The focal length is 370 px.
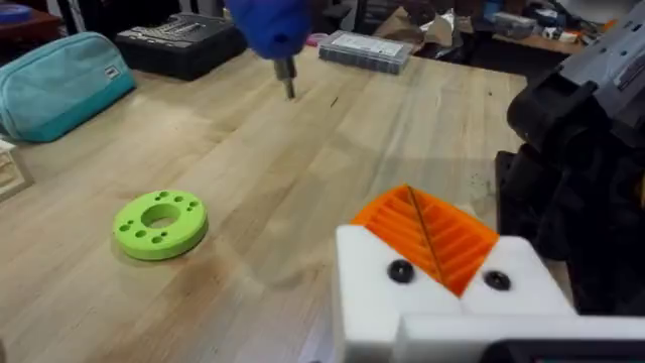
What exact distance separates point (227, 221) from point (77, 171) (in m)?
0.212

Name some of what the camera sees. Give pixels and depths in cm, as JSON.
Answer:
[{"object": "holder", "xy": [162, 224], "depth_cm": 39.2}]

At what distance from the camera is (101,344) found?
11.34 inches

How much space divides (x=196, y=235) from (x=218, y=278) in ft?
0.173

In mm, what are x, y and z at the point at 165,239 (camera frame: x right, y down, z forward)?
(-148, 52, 353)

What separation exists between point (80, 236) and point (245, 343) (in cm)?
21.2

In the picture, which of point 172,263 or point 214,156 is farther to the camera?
point 214,156

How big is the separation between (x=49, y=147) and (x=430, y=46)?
140.4 centimetres

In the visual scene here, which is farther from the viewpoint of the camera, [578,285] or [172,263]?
[578,285]

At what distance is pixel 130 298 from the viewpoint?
322 mm

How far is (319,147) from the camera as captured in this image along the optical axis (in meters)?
0.545

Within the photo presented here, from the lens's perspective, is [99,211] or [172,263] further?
[99,211]

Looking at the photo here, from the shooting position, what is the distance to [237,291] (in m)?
0.336

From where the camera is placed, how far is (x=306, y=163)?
0.509 metres

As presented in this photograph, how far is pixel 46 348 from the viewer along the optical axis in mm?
283

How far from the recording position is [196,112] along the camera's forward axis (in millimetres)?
598

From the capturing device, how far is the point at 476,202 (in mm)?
475

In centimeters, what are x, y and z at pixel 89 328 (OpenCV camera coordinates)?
(-18.7, 11.6, 29.8)
